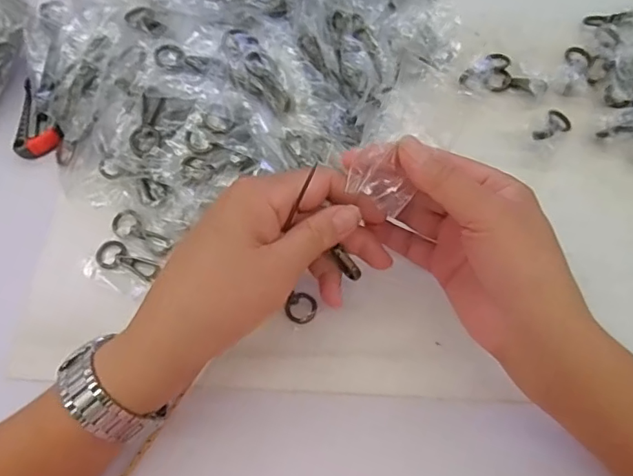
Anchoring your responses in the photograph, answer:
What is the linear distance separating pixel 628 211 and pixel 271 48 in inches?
12.01

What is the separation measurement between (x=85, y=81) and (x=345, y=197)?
237 mm

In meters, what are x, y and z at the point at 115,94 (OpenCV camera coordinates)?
(-0.150, -0.106, 0.415)

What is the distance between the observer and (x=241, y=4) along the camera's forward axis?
432 millimetres

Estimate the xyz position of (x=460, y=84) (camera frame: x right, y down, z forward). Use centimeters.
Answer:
(12.2, -12.7, 43.4)

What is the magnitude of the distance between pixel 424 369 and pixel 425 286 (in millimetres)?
60

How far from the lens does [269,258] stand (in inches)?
11.32

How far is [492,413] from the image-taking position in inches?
12.41

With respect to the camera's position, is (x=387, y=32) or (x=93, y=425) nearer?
(x=93, y=425)

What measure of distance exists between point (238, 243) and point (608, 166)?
30.4cm

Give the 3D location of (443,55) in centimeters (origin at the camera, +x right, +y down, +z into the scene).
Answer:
(11.0, -15.3, 44.6)

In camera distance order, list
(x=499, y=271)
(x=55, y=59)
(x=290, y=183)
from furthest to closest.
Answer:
1. (x=55, y=59)
2. (x=290, y=183)
3. (x=499, y=271)

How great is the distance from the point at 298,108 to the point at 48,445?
277 millimetres

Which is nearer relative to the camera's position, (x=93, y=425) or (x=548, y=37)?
(x=93, y=425)

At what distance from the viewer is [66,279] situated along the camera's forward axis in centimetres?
38.9

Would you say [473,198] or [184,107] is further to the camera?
[184,107]

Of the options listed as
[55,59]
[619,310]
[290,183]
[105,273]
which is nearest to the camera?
[290,183]

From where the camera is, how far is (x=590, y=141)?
404 mm

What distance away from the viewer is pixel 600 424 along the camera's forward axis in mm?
253

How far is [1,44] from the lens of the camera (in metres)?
0.449

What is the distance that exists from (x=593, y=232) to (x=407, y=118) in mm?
173

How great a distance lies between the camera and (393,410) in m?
0.338

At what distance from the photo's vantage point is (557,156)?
1.337 ft
